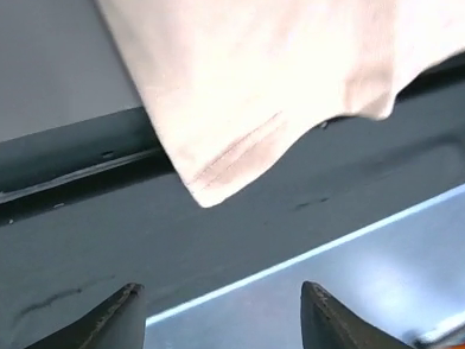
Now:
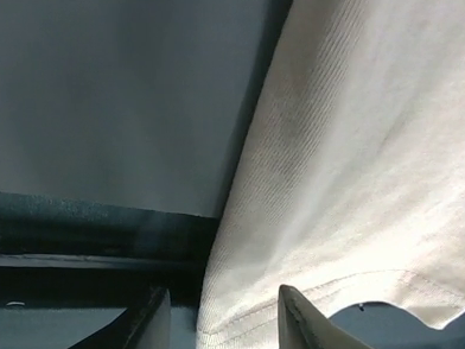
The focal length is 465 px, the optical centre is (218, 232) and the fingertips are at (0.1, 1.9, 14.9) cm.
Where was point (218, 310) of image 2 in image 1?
[186, 165]
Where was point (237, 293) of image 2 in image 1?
[194, 148]
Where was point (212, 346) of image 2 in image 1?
[198, 191]
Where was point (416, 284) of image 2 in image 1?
[351, 88]
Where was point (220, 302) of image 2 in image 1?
[183, 158]
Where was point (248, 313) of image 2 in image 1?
[215, 161]
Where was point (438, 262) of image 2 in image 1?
[355, 64]
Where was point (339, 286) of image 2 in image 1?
[284, 117]
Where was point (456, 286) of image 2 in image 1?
[376, 77]
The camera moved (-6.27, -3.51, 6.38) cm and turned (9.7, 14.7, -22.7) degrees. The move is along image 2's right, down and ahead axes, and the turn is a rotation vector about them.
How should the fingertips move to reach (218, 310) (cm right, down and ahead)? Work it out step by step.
Same point in image 1: (186, 165)
Lens distortion: small
Without the rotation = (186, 165) rotated by (-9.7, -14.7, 22.7) degrees = (80, 210)
Parallax in x = 80 - 218 = -138 px
Pixels from centre = 80 - 218 = -138 px
Depth = (focal length * move right - pixels from centre * move ahead) / parallax = (465 * (-6.27) - (-138) * 6.38) / (-138) = (-2915.55 - (-880.44)) / (-138) = -2035.11 / (-138) = 14.7 cm
Right of the camera = (x - centre x) * depth / focal length = (218 - 218) * 14.7 / 465 = 0.0 cm
Down from the camera = (y - centre y) * depth / focal length = (310 - 232) * 14.7 / 465 = 2.5 cm
Offset = (right, down, depth) - fingertips = (0.0, 2.5, 14.7) - (0.1, 1.9, 14.9) = (-0.1, 0.6, -0.2) cm
Between the fingers? yes
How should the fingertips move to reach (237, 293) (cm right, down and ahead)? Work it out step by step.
Same point in image 1: (194, 148)
Lens distortion: small
Without the rotation = (194, 148) rotated by (-9.7, -14.7, 22.7) degrees = (95, 198)
Parallax in x = 95 - 237 = -142 px
Pixels from centre = 95 - 218 = -123 px
Depth = (focal length * move right - pixels from centre * move ahead) / parallax = (465 * (-6.27) - (-123) * 6.38) / (-142) = (-2915.55 - (-784.74)) / (-142) = -2130.81 / (-142) = 15.0 cm
Right of the camera = (x - centre x) * depth / focal length = (237 - 218) * 15.0 / 465 = 0.6 cm
Down from the camera = (y - centre y) * depth / focal length = (293 - 232) * 15.0 / 465 = 2.0 cm
Offset = (right, down, depth) - fingertips = (0.6, 2.0, 15.0) - (0.1, 1.9, 14.9) = (0.5, 0.1, 0.1) cm
Between the fingers? yes
